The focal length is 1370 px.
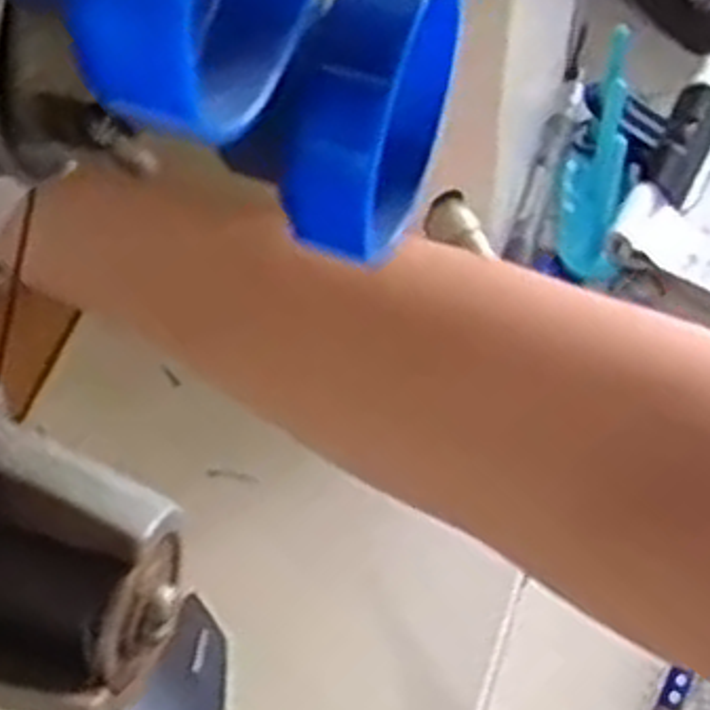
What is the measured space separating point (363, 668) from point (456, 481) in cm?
11.8

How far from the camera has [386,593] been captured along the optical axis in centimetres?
44.6

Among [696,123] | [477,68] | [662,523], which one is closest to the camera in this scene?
[662,523]

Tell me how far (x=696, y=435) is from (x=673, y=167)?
0.26 metres

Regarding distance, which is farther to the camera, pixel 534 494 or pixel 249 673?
pixel 249 673

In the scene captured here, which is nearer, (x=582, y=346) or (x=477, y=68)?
(x=582, y=346)

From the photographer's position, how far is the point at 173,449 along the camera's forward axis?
0.47 meters

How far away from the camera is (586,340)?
0.31m

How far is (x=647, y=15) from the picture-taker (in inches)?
23.93

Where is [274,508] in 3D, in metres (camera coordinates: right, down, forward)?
(-0.027, 0.052, 0.465)

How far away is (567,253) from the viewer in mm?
526

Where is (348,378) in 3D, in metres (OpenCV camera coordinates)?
(-0.001, 0.006, 0.342)

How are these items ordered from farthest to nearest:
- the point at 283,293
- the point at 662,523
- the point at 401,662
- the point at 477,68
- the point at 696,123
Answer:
the point at 696,123 > the point at 401,662 > the point at 477,68 > the point at 283,293 > the point at 662,523

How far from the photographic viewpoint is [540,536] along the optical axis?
33.2 cm

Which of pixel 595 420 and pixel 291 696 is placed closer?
pixel 595 420

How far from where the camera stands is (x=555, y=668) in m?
0.42

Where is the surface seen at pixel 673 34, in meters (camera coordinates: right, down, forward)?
(0.141, -0.142, 0.599)

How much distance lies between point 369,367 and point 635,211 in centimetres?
21.2

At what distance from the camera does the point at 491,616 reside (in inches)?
17.03

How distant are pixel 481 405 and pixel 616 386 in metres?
0.04

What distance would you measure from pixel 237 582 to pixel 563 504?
15.9 centimetres

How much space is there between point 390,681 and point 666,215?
7.96 inches

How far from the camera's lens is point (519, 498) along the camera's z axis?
0.33 metres
